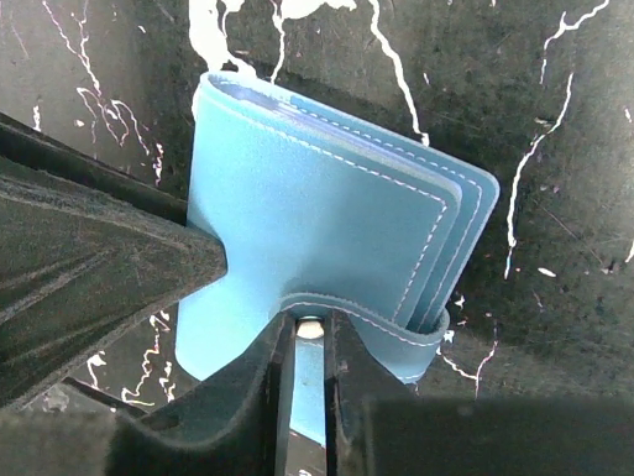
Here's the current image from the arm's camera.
Could you estimate how far pixel <205, 114> is from the camera? (Unit: millimeters) -> 137 mm.
Which is farther away in this picture, pixel <250, 79> or pixel <410, 36>? -> Pixel <250, 79>.
How far does pixel <167, 346> lie from the point of view of this shot? (Unit: millimeters) -> 219 mm.
How far is pixel <211, 135> from me, looking through this camera? (Unit: millimeters) -> 139 mm.
